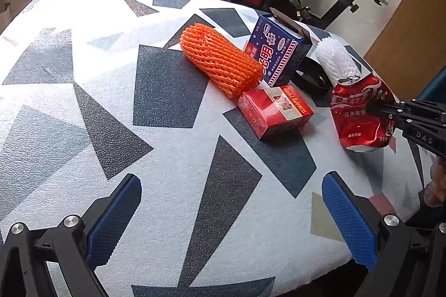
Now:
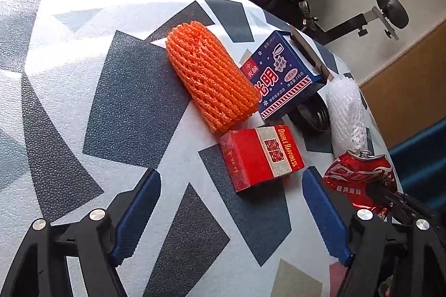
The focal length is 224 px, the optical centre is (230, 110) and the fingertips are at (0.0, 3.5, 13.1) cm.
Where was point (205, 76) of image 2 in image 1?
[215, 57]
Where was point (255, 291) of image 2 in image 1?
[295, 221]
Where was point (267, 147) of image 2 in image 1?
[276, 100]
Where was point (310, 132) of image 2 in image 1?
[316, 93]
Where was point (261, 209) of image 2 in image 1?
[285, 150]
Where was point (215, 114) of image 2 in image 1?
[228, 81]
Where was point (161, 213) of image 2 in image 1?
[200, 157]
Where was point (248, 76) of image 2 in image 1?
[251, 56]
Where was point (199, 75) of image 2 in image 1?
[210, 57]
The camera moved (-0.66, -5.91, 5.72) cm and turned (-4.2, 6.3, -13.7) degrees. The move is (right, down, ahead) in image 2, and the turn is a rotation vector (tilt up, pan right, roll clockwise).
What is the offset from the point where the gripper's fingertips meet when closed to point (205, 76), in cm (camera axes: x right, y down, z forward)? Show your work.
Match in image 1: (215, 57)
Lens distortion: small
With the camera's turn undone = (215, 57) rotated by (4.2, -6.3, 13.7) degrees = (205, 34)
Disparity in y = 34 - 76 = -42 px
Pixels from centre = 34 - 110 = -76 px
Depth = (focal length × move down - pixels from centre × move ahead) / disparity = (224 × (-5.91) - (-76) × 5.72) / (-42) = (-1323.84 - (-434.72)) / (-42) = -889.12 / (-42) = 21.2 cm
Right of the camera = (x - centre x) × depth / focal length = (205 - 230) × 21.2 / 224 = -2.4 cm
Down from the camera = (y - centre y) × depth / focal length = (76 - 110) × 21.2 / 224 = -3.2 cm
From the fingertips = (right, down, depth) - fingertips = (-2.4, -3.2, 21.2) - (0.0, 3.5, 13.1) = (-2.4, -6.7, 8.1) cm
Would closing now pinch that exact spot? no
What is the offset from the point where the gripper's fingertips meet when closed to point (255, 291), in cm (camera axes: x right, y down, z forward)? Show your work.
Match in image 1: (295, 221)
Lens distortion: too large to triangulate
Depth ≈ 15.4 cm
Right of the camera ≈ 2.3 cm
Down from the camera ≈ 16.6 cm
From the fingertips = (right, down, depth) - fingertips = (2.3, 16.6, 15.4) - (0.0, 3.5, 13.1) = (2.3, 13.1, 2.3) cm
Would closing now pinch that exact spot? no
